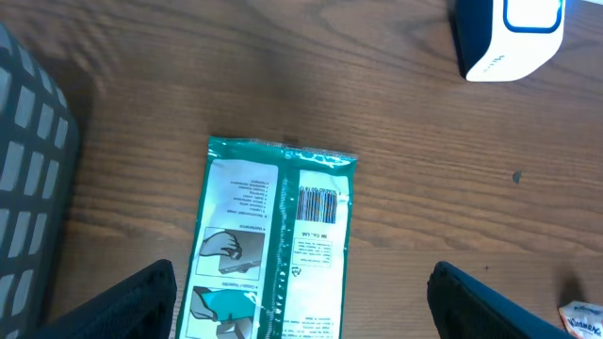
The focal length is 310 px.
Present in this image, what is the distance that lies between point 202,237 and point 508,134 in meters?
0.354

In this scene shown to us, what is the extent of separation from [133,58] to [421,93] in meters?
0.300

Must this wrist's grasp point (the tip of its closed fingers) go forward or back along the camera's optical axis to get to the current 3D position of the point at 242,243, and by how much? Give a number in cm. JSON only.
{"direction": "forward", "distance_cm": 16.1}

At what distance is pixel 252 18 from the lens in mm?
322

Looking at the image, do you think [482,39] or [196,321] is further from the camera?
[482,39]

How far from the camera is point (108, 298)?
0.069 metres

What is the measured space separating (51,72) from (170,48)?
104 mm

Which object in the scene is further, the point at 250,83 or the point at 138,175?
the point at 250,83

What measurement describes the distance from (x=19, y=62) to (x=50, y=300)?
0.180 metres

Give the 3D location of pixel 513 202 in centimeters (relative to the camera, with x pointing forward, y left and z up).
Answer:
(33.8, -23.4, -3.7)

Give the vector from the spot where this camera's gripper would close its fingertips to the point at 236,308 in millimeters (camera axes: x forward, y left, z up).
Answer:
(149, 53, -77)

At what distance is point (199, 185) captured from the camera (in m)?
0.277

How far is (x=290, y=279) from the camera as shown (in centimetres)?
25.7

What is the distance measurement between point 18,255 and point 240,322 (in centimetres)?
15.2

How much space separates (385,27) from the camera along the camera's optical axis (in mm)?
353

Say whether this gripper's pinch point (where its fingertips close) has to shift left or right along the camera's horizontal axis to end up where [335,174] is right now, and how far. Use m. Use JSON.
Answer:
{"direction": "right", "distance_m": 0.031}

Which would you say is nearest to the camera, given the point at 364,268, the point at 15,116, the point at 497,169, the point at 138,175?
the point at 15,116

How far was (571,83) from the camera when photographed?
393 millimetres

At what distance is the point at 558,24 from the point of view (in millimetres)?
315

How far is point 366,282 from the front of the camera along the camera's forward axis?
0.946ft

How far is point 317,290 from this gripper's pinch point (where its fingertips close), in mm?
180

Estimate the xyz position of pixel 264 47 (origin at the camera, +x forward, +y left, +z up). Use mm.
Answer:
(317, 41, 127)

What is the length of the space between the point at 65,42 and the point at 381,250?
354 mm

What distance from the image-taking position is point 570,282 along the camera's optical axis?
1.091ft

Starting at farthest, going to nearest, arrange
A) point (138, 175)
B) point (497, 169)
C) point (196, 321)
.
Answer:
point (497, 169) → point (138, 175) → point (196, 321)

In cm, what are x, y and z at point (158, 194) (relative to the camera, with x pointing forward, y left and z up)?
(26.8, 12.8, -2.2)
